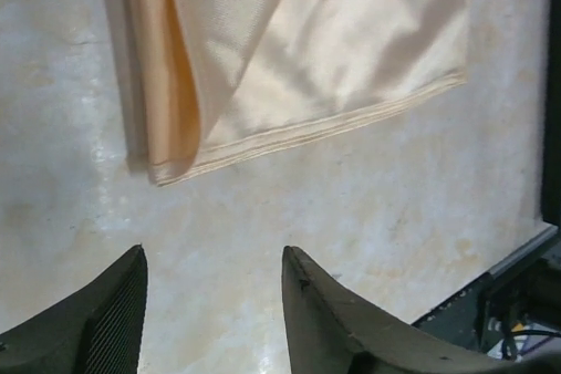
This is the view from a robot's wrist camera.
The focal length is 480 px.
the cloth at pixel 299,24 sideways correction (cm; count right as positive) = 4.0
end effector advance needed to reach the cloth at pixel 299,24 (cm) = 12.6
